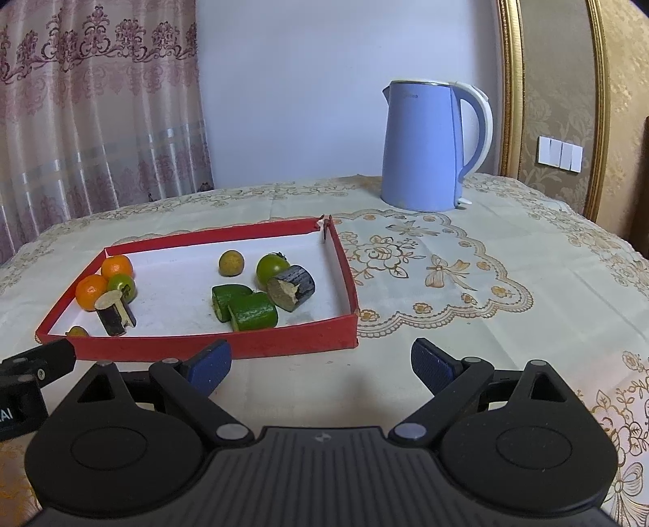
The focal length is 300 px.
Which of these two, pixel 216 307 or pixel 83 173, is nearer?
pixel 216 307

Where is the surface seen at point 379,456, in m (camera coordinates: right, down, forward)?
(0.011, 0.035, 0.048)

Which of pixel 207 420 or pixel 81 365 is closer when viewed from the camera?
pixel 207 420

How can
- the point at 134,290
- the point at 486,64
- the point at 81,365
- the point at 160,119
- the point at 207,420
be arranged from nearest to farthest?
the point at 207,420 < the point at 81,365 < the point at 134,290 < the point at 486,64 < the point at 160,119

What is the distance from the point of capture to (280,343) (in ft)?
0.708

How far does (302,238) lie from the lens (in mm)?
377

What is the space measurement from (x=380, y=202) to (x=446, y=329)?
1.107ft

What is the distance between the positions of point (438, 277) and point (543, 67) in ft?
2.886

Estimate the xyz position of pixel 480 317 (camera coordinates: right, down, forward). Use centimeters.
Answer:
(14.7, 4.5, 25.1)

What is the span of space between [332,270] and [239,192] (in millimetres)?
398

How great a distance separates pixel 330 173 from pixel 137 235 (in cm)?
86.0

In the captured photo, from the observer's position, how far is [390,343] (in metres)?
0.235

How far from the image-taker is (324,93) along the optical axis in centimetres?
101.0

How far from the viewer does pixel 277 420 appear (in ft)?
0.581

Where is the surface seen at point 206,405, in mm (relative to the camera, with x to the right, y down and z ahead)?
(-28, 33, 65)

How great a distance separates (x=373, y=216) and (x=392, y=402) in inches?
13.22

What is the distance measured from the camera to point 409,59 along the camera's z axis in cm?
83.7

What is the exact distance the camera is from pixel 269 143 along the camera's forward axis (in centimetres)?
117.8

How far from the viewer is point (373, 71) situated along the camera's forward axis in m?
0.909

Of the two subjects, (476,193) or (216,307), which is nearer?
(216,307)

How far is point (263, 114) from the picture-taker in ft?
3.662

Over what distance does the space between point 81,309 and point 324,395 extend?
0.301m

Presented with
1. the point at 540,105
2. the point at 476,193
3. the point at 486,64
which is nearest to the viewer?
the point at 476,193
